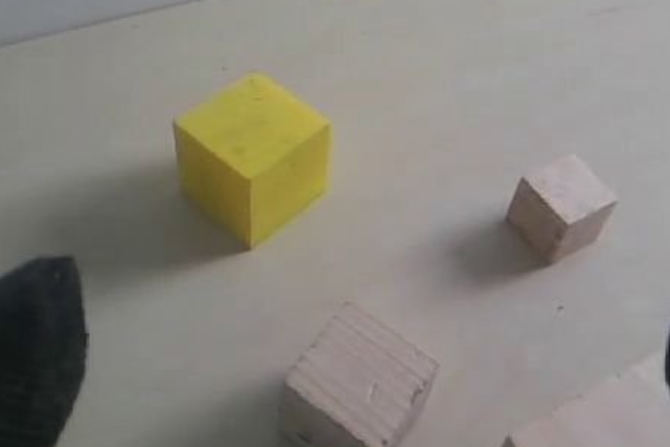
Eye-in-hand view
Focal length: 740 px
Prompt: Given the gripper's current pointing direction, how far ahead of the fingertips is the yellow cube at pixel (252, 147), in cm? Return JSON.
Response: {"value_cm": 25.4}

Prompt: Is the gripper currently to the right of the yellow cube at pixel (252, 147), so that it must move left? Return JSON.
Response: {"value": true}

